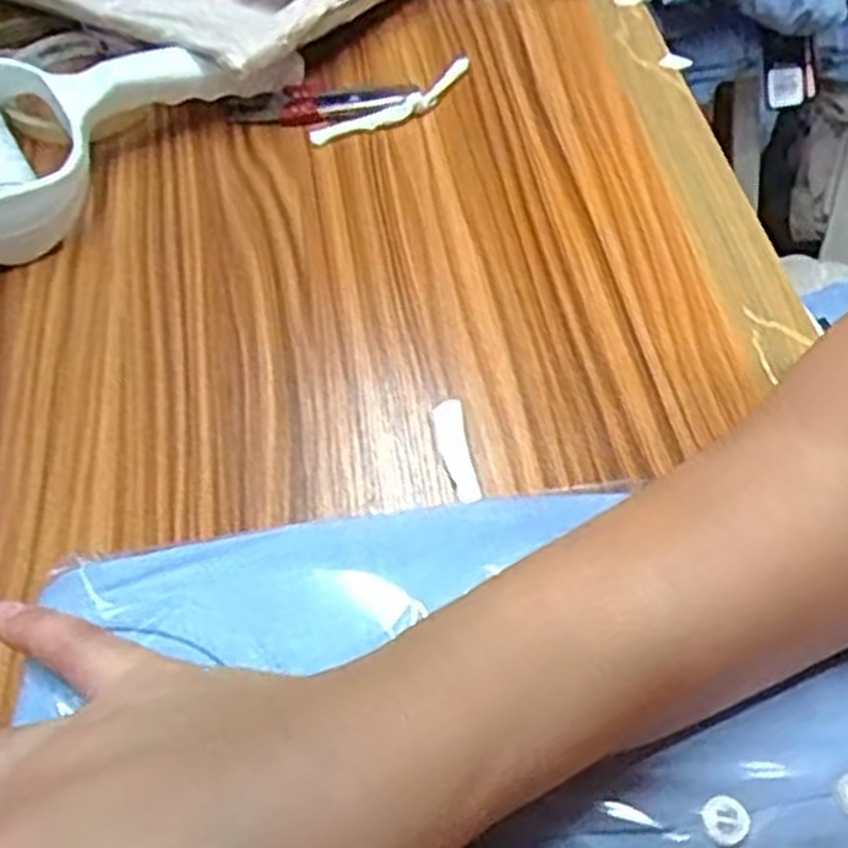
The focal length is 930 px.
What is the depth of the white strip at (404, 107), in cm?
49.5
